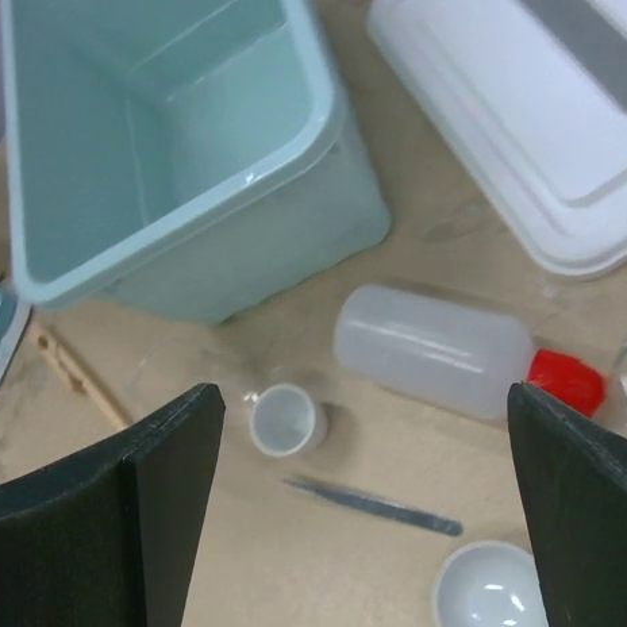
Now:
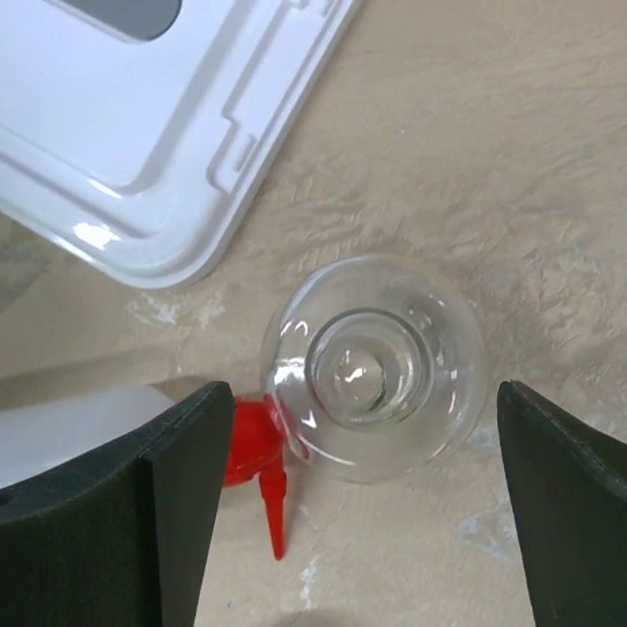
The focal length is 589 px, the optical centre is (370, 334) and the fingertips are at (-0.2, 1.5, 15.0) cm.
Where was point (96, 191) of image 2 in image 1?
[546, 195]
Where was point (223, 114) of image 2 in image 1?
out of view
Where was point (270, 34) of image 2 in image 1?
out of view
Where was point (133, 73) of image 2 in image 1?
[611, 133]
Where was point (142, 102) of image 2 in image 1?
[608, 152]
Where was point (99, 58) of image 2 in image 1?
[592, 115]
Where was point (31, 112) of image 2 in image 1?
[530, 131]
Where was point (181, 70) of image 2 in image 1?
out of view
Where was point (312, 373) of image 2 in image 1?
out of view
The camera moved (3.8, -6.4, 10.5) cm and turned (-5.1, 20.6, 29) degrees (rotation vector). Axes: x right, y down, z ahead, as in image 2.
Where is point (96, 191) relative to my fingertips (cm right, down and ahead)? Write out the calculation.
Match in image 1: (546, 195)
Lens distortion: small
With the camera's turn undone = (546, 195) rotated by (5.1, -20.6, -29) degrees = (237, 127)
Shift in x = 237 - 96 = 141 px
Pixels from centre = 237 - 370 = -133 px
Depth = (focal length * move right - pixels from centre * move ahead) / shift = (589 * 3.8 - (-133) * 10.5) / 141 = (2238.2 - (-1396.5)) / 141 = 3634.7 / 141 = 25.8 cm
Right of the camera = (x - centre x) * depth / focal length = (96 - 370) * 25.8 / 589 = -12.0 cm
Down from the camera = (y - centre y) * depth / focal length = (191 - 334) * 25.8 / 589 = -6.3 cm
Offset = (right, down, depth) - fingertips = (-12.0, -6.3, 25.8) - (-0.2, 1.5, 15.0) = (-11.8, -7.8, 10.8) cm
Between the fingers? no
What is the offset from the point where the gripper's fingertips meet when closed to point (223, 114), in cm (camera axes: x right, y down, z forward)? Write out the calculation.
Match in image 1: out of view, so can't triangulate
Depth: about 24.2 cm
Right of the camera = (x - centre x) * depth / focal length = (223 - 370) * 24.2 / 589 = -6.0 cm
Down from the camera = (y - centre y) * depth / focal length = (114 - 334) * 24.2 / 589 = -9.0 cm
Offset = (right, down, depth) - fingertips = (-6.0, -9.0, 24.2) - (-0.2, 1.5, 15.0) = (-5.8, -10.5, 9.2) cm
Between the fingers? no
